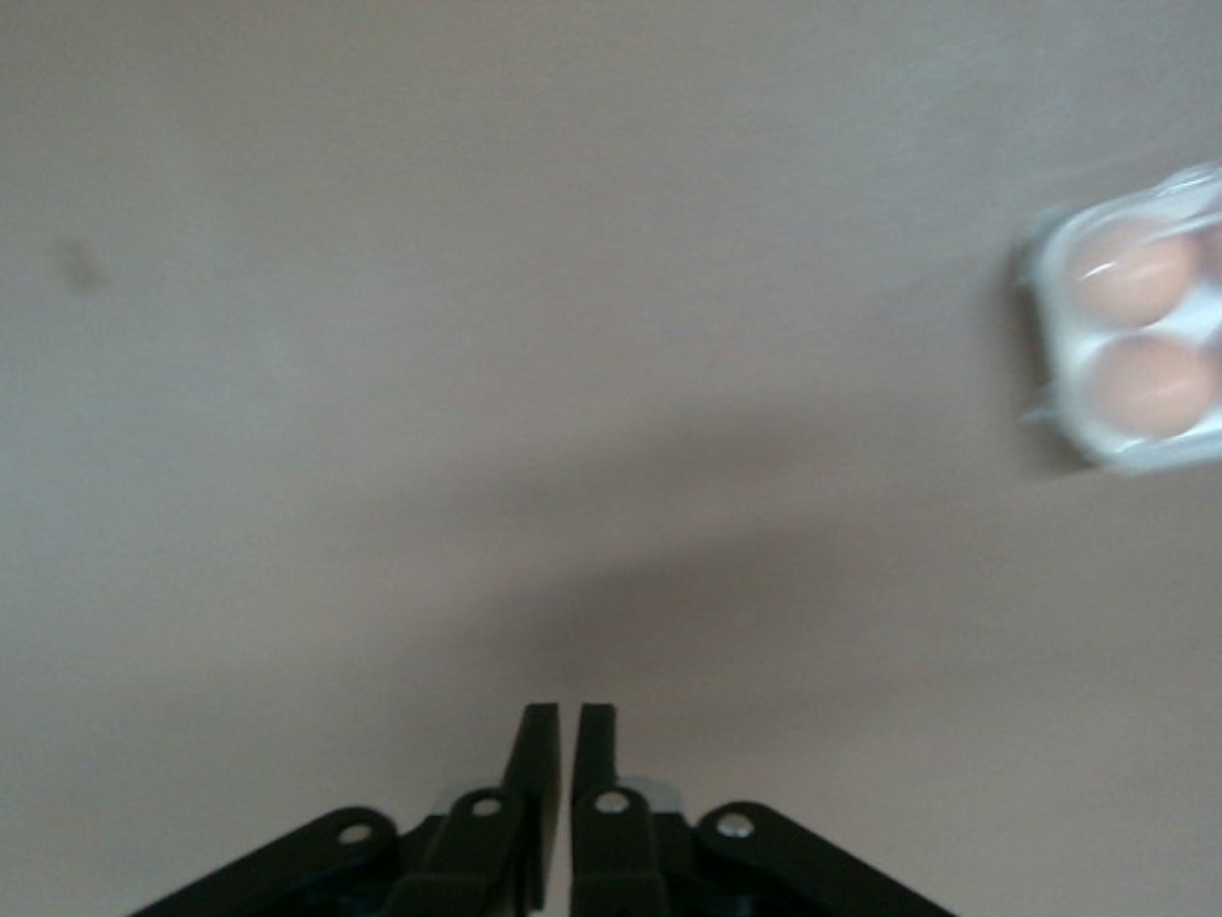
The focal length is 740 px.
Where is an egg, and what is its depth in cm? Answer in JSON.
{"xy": [1127, 277], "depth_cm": 26.5}
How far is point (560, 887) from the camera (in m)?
0.38
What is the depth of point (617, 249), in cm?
34.9
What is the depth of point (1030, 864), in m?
0.37
